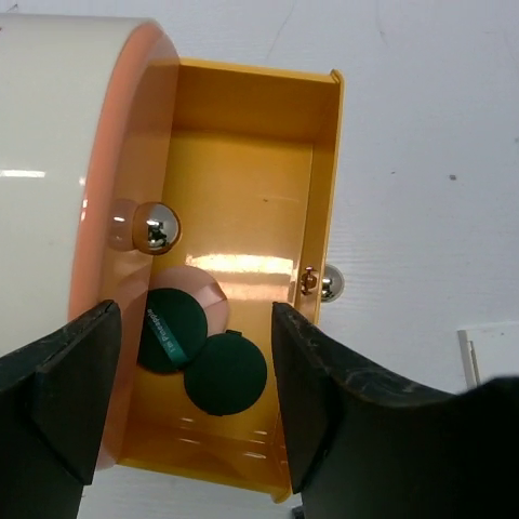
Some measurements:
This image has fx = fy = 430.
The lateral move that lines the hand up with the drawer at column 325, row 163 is 0.07 m right.
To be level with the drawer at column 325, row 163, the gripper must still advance 0.12 m.
